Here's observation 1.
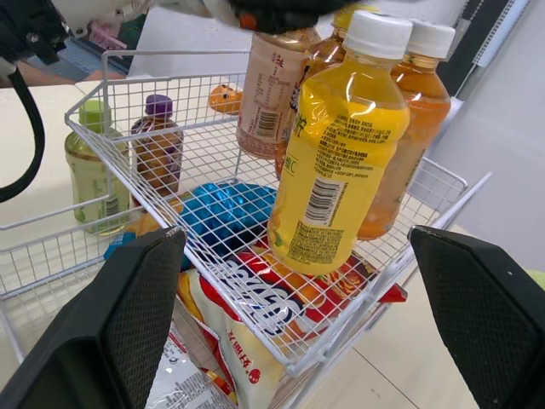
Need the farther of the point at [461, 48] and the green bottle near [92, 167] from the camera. The point at [461, 48].
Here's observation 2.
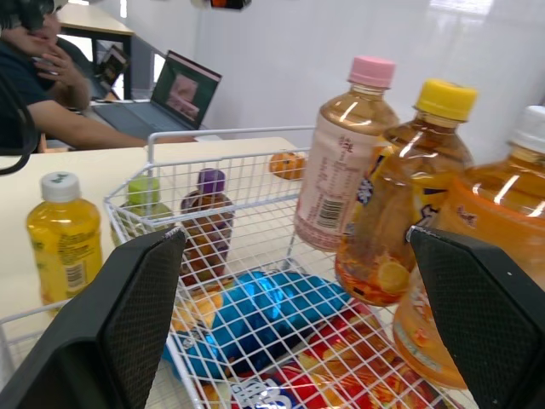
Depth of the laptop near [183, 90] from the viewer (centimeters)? About 120.3 centimeters.
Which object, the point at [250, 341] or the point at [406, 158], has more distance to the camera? The point at [250, 341].
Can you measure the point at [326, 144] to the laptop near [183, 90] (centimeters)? About 109.9 centimeters.
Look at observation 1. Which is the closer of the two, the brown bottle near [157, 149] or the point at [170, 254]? The point at [170, 254].
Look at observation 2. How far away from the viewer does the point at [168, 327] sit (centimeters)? About 8.6 centimeters.
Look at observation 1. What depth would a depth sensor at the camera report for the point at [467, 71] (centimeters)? About 68.1 centimeters.
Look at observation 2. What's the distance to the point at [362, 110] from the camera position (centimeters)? About 23.6 centimeters.
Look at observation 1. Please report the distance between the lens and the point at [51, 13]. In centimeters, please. About 21.0 centimeters.
